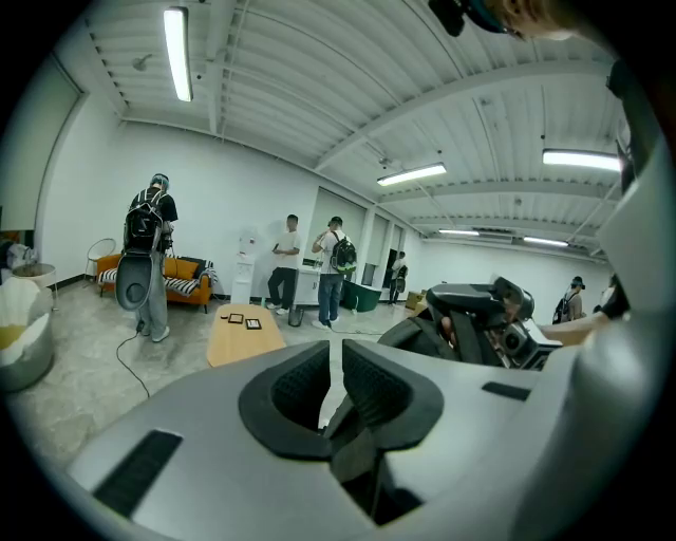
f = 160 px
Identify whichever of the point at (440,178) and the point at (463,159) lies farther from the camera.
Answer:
the point at (440,178)
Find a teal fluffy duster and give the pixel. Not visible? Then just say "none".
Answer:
none
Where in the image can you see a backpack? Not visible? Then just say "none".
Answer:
(465,318)
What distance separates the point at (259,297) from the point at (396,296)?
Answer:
around 367 centimetres
